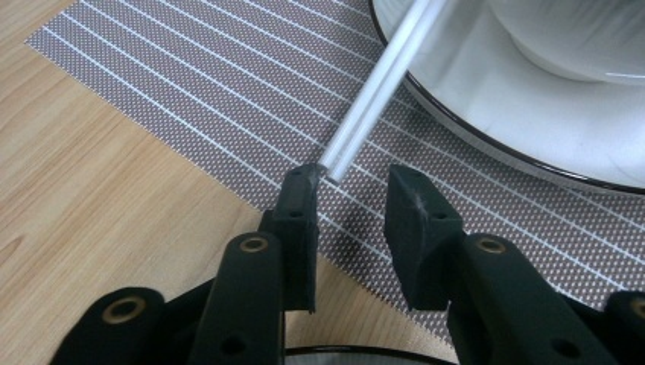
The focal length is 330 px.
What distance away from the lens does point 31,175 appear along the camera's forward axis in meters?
0.146

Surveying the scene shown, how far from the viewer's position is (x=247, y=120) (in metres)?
0.150

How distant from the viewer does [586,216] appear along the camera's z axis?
12.4cm

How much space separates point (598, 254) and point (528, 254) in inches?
0.96

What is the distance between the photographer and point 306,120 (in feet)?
0.484

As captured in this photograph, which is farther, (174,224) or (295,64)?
(295,64)

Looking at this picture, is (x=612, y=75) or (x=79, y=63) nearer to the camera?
(x=612, y=75)

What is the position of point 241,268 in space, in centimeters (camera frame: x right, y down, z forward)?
(-1.6, 1.6, 6.3)

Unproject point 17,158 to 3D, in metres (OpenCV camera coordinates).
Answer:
(-0.139, -0.011, 0.150)

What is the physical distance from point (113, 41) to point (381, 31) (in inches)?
5.78

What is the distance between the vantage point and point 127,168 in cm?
14.4

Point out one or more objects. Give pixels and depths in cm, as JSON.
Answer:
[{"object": "white spoon handle", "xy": [371, 98], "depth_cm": 11.8}, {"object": "plate", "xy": [502, 114], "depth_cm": 13.3}, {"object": "bowl", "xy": [577, 38], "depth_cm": 9.8}, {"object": "striped placemat", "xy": [190, 98], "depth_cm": 15.7}]

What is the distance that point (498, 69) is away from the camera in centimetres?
14.3

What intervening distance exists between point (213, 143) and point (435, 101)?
94mm

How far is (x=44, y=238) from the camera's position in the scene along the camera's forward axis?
0.438ft

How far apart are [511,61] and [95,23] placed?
8.47 inches

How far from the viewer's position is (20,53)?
176 mm
